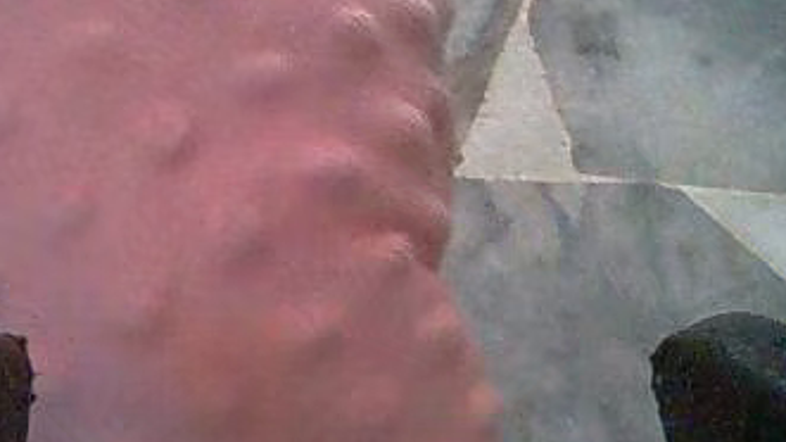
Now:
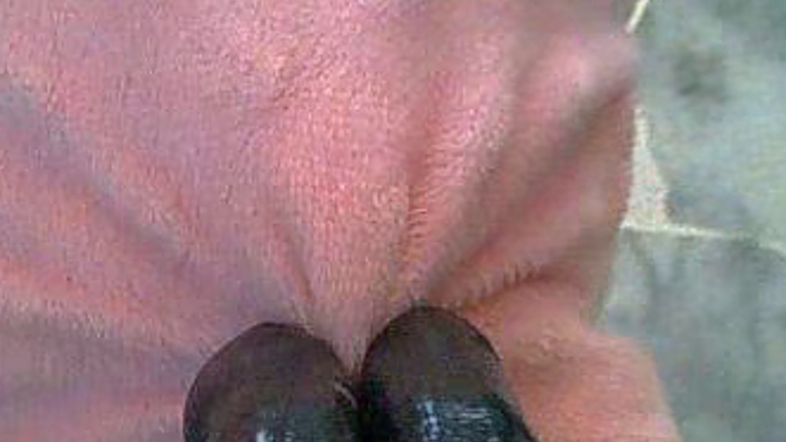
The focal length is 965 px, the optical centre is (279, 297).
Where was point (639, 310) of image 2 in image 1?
[556, 252]
